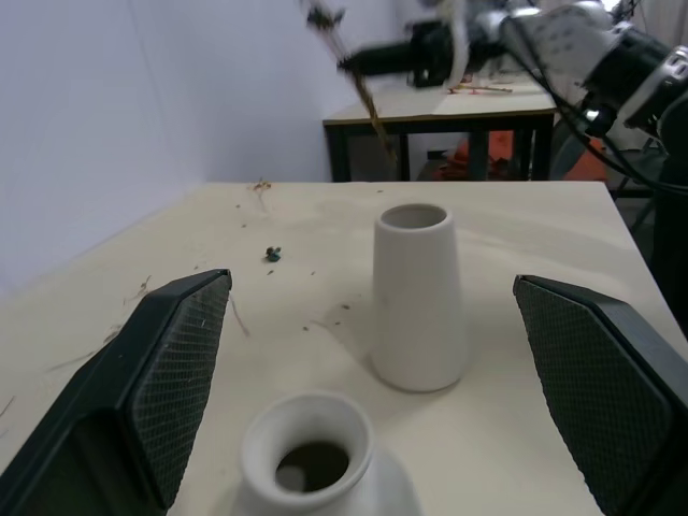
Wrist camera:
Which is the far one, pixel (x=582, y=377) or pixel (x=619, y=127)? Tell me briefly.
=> Pixel (x=619, y=127) is the farther one.
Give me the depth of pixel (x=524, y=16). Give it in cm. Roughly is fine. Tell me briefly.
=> That's 35 cm.
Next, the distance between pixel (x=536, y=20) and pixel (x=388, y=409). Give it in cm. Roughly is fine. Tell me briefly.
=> About 33 cm, straight-line.
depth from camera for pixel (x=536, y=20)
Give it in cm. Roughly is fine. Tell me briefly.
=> Looks like 34 cm.
